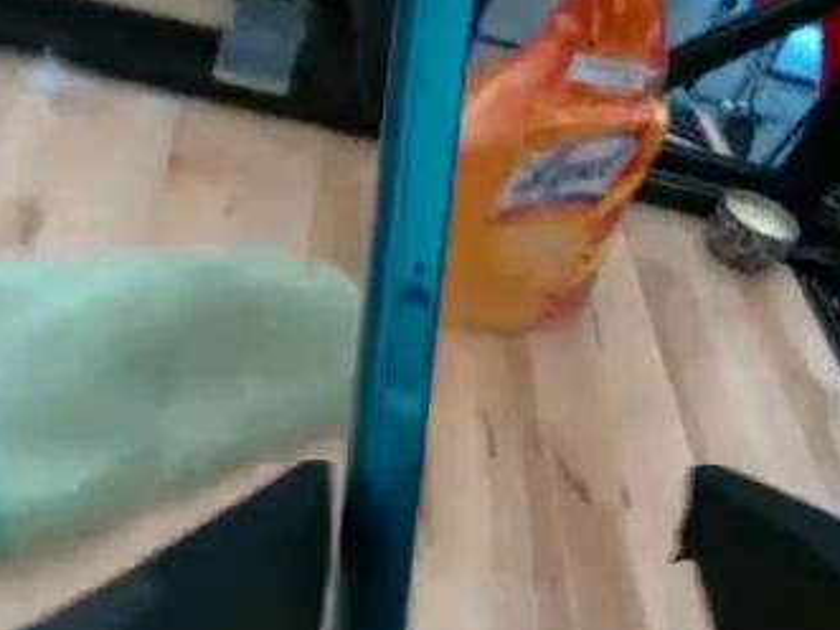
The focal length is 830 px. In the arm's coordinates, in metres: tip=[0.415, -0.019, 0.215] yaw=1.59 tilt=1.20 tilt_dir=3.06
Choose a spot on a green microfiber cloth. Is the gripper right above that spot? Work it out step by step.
Green microfiber cloth: pixel (87, 382)
Where the gripper would land: below the image
Gap right in the image ≈ -0.113 m
Gap up in the image ≈ 0.170 m
Image right, in the arm's axes = (cos(yaw), sin(yaw)) = (cos(1.59), sin(1.59)) = (-0.019, 1.000)
Image up, in the arm's axes = (-sin(yaw), cos(yaw)) = (-1.000, -0.019)
Move = gap right × image right + gap up × image up = -0.113 × (-0.019, 1.000) + 0.170 × (-1.000, -0.019) = (-0.168, -0.116) m
Goal = tip + move = (0.415, -0.019) + (-0.168, -0.116) = (0.247, -0.135) m
Length of the move = √((-0.168)² + (-0.116)²) = 0.204 m
Lined up (within 0.02 m)? 0.204 ≥ 0.02, so no
